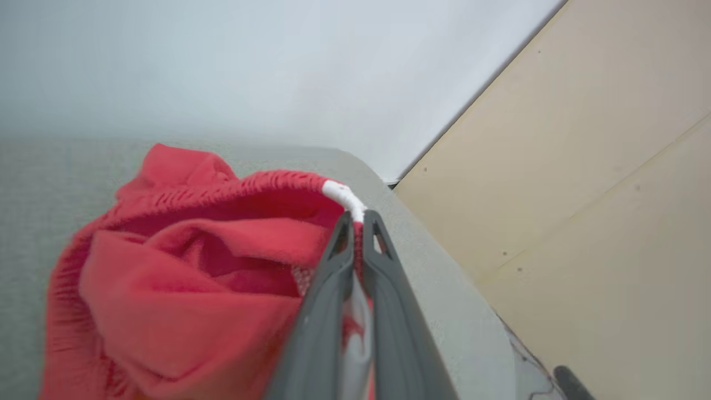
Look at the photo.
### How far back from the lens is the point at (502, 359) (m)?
Depth: 0.354 meters.

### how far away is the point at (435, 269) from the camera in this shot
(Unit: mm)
It's about 390 millimeters away.

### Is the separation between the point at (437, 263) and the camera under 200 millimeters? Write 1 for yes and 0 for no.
0

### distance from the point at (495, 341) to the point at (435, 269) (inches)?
Best guess: 4.9 inches.

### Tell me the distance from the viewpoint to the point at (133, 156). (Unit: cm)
21.4 centimeters from the camera.

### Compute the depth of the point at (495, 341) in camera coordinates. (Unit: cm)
Its depth is about 36.9 centimeters.

